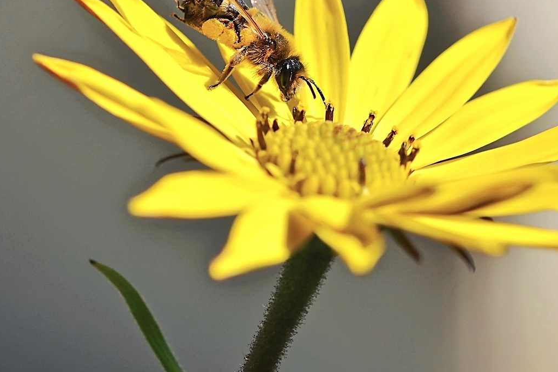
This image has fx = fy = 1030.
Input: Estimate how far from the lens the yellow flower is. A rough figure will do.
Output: 4 inches
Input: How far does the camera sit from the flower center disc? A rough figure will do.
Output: 4 inches
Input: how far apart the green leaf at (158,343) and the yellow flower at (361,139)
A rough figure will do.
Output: 1 inch
